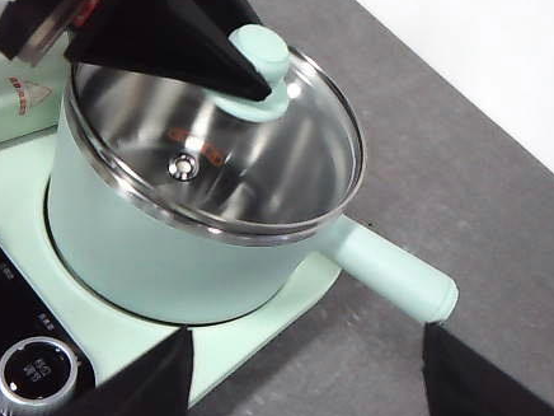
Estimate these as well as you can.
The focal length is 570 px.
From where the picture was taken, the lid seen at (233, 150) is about 13.3 in away.
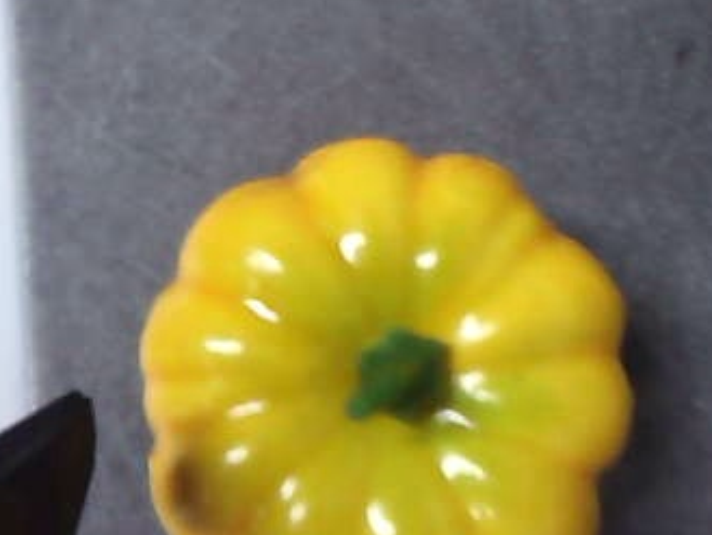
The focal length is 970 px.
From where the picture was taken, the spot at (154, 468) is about 5.5 in away.
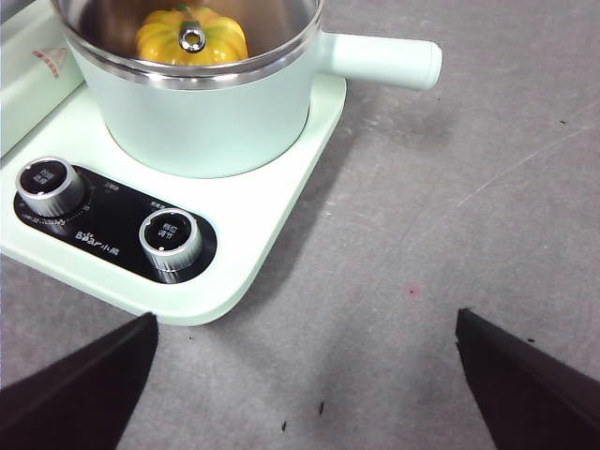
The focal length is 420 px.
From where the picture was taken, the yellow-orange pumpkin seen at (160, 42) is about 11.2 in away.
